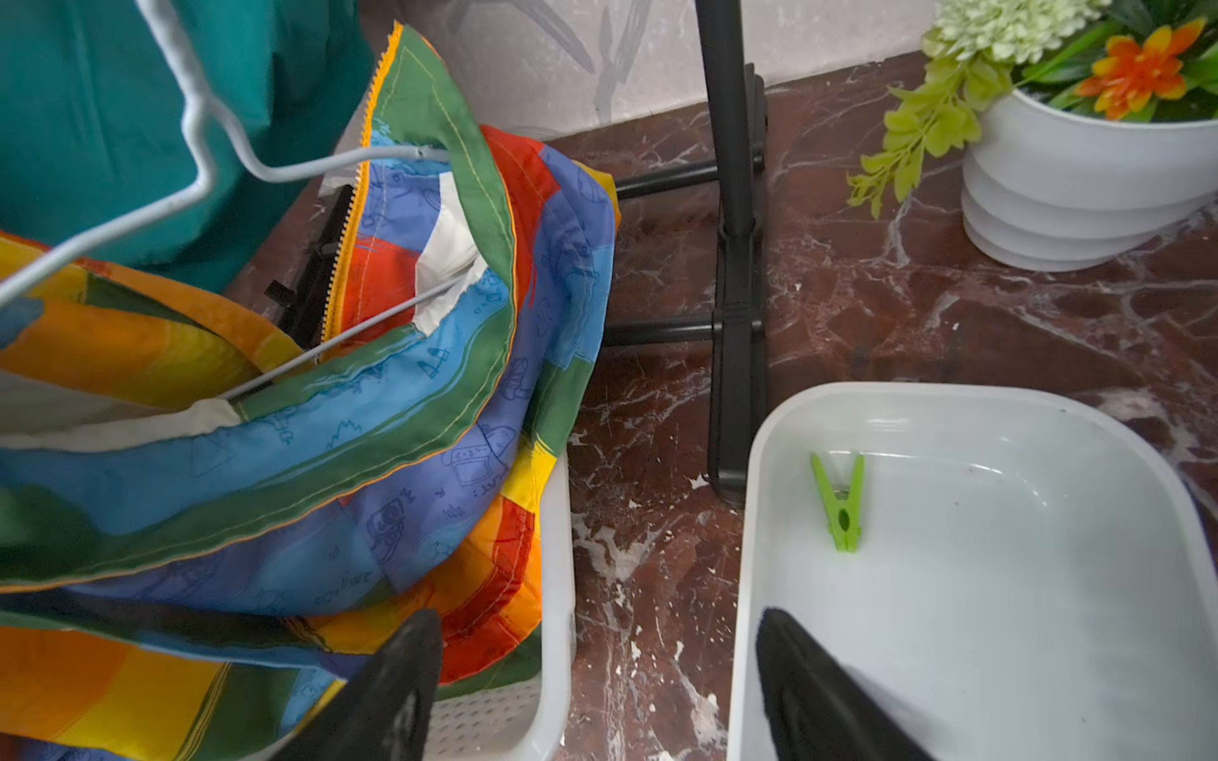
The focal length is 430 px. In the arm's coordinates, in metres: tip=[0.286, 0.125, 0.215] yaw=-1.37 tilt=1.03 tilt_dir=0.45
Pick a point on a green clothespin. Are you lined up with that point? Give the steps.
Green clothespin: pixel (839, 508)
Going straight down, the gripper lands at: (726, 639)
Gap right in the image ≈ 0.077 m
Gap up in the image ≈ 0.063 m
Image right, in the arm's axes = (cos(yaw), sin(yaw)) = (cos(-1.37), sin(-1.37)) = (0.199, -0.980)
Image up, in the arm's axes = (-sin(yaw), cos(yaw)) = (0.980, 0.199)
Move = gap right × image right + gap up × image up = 0.077 × (0.199, -0.980) + 0.063 × (0.980, 0.199) = (0.077, -0.063) m
Target = tip + move = (0.286, 0.125) + (0.077, -0.063) = (0.363, 0.062) m
Length of the move = √(0.077² + (-0.063)²) = 0.099 m
Lined up (within 0.02 m)? 0.099 ≥ 0.02, so no
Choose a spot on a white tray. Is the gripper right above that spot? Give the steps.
White tray: pixel (1017, 611)
Going straight down, the gripper lands at: (726, 639)
Gap right in the image ≈ 0.146 m
Gap up in the image ≈ 0.012 m
Image right, in the arm's axes = (cos(yaw), sin(yaw)) = (cos(-1.37), sin(-1.37)) = (0.199, -0.980)
Image up, in the arm's axes = (-sin(yaw), cos(yaw)) = (0.980, 0.199)
Move = gap right × image right + gap up × image up = 0.146 × (0.199, -0.980) + 0.012 × (0.980, 0.199) = (0.041, -0.141) m
Target = tip + move = (0.286, 0.125) + (0.041, -0.141) = (0.327, -0.016) m
Length of the move = √(0.041² + (-0.141)²) = 0.147 m
Lined up (within 0.02 m)? 0.147 ≥ 0.02, so no
